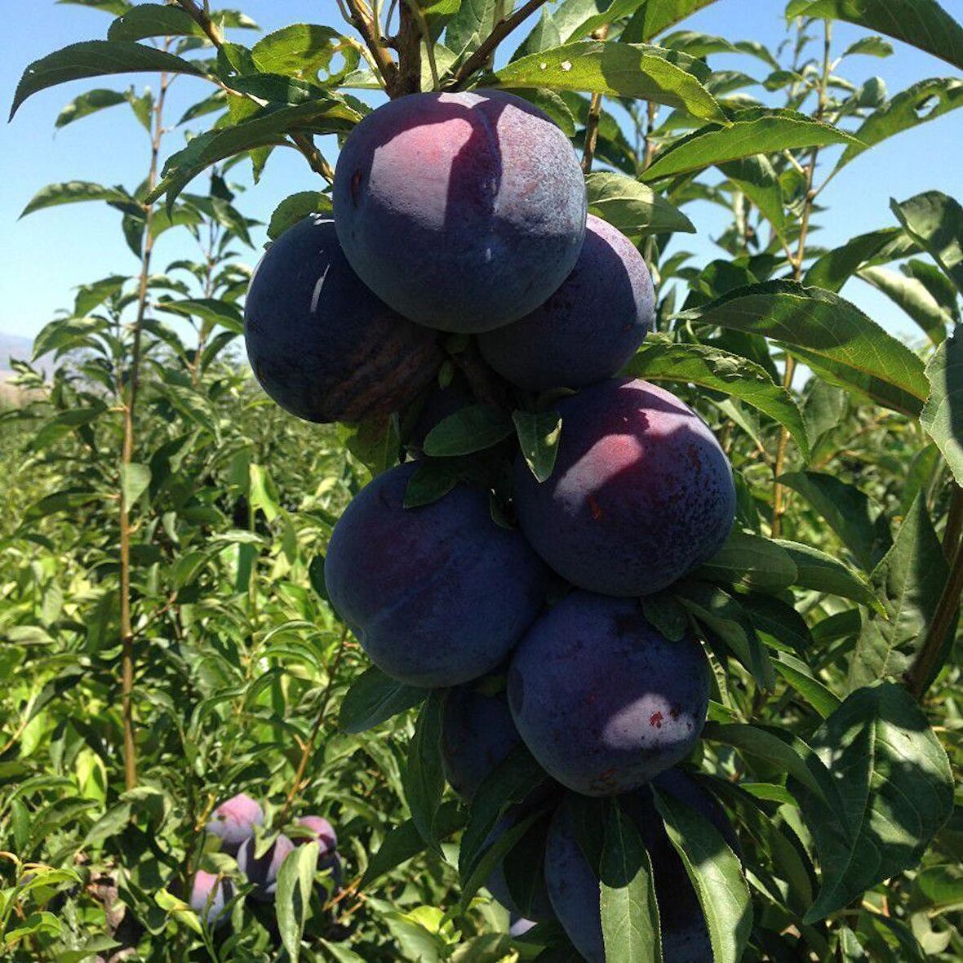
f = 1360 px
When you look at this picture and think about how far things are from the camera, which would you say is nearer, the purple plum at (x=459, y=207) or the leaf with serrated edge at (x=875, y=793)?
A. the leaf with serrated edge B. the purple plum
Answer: B
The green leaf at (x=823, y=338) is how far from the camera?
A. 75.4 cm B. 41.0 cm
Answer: B
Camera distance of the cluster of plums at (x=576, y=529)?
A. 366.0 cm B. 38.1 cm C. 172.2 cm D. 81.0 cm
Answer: B
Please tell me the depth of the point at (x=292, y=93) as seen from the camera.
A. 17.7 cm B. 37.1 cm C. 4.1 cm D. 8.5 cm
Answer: B
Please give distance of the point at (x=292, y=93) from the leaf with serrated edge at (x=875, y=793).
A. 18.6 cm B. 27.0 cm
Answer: B
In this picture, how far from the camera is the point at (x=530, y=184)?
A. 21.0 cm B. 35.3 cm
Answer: B
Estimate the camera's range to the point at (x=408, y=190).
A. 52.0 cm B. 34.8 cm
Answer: B
